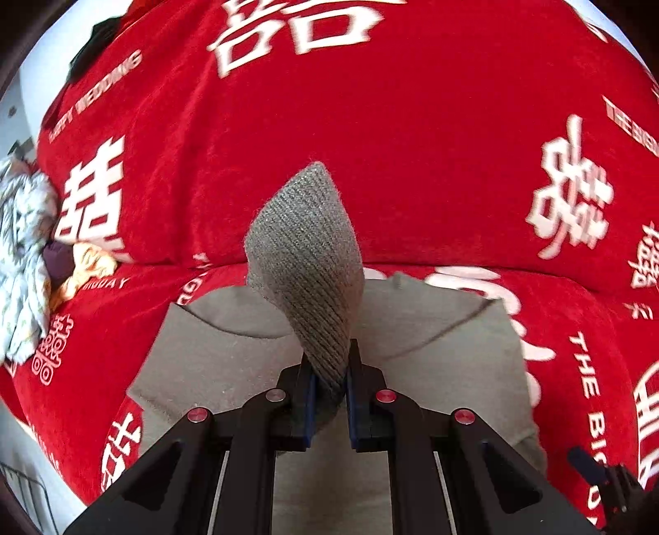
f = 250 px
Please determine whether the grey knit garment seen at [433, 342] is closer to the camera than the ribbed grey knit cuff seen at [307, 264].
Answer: No
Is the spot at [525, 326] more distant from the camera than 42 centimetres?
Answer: No
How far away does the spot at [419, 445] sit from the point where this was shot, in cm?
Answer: 5.4 centimetres
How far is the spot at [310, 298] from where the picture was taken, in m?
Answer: 0.087 metres
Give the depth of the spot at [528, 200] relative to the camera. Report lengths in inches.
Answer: 9.0 inches
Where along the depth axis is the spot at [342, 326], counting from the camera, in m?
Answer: 0.092 metres
